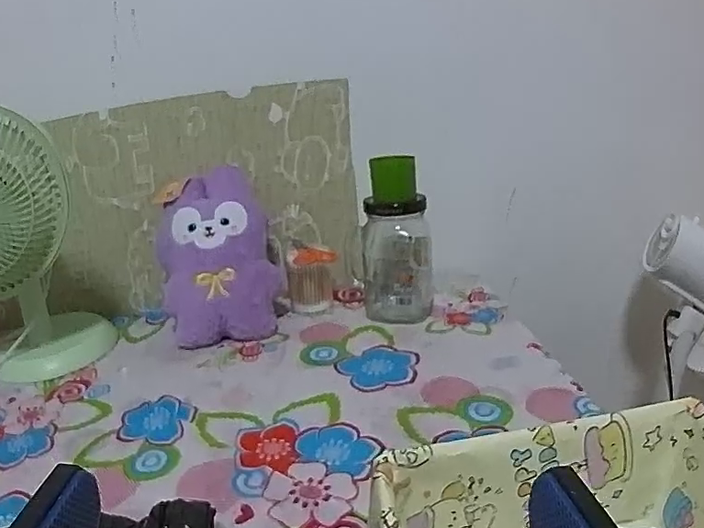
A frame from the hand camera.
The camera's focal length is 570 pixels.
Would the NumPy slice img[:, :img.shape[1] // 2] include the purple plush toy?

yes

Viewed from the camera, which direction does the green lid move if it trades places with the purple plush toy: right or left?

left

